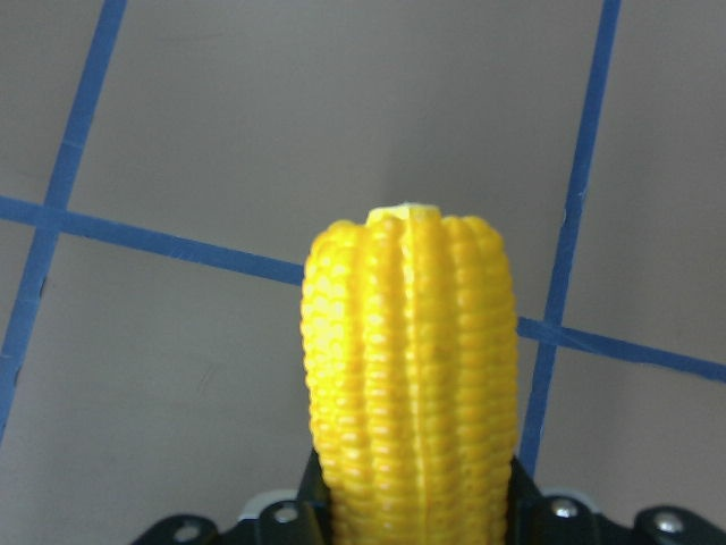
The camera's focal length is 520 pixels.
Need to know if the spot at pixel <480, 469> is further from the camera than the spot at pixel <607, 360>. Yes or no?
no
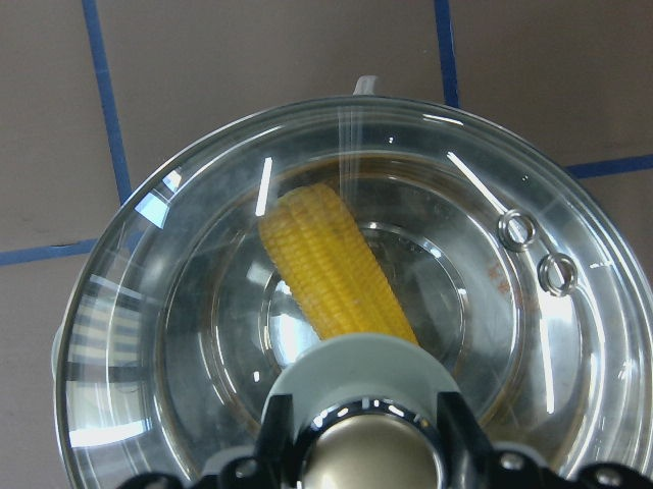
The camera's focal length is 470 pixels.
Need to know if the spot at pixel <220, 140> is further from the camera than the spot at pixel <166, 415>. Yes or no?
no
